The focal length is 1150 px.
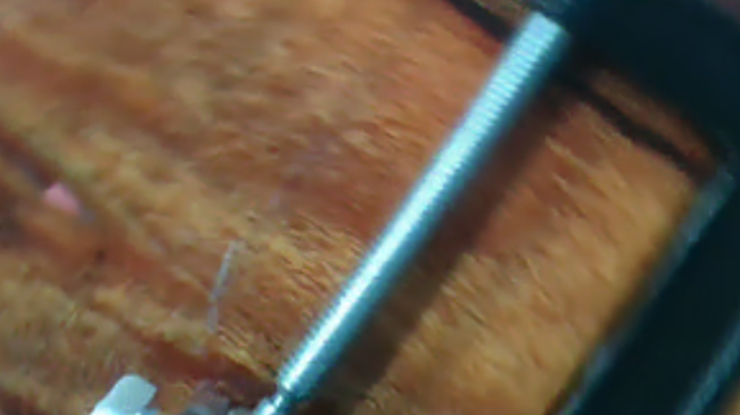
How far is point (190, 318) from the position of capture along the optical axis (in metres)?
0.42

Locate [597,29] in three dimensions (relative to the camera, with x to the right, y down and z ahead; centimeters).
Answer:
(7.8, -6.1, 39.3)

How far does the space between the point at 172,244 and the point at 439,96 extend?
109 mm

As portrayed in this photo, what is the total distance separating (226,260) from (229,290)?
11 millimetres

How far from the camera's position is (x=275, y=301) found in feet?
1.37

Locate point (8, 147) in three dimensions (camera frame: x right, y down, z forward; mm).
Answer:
(-127, -21, 410)

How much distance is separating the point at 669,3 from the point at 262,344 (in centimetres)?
18.8

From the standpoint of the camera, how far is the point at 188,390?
0.42 metres

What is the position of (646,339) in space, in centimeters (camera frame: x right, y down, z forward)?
(9.7, 4.6, 40.9)

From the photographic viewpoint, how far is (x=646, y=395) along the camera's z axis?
0.41 metres

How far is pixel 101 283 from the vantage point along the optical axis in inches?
16.34

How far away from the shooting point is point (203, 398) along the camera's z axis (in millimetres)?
418

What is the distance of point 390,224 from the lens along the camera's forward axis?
1.300ft

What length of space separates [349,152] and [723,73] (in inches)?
5.28

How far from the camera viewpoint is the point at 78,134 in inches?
16.14

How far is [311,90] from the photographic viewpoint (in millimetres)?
411

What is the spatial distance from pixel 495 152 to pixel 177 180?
11.4 cm

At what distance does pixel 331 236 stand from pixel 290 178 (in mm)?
26
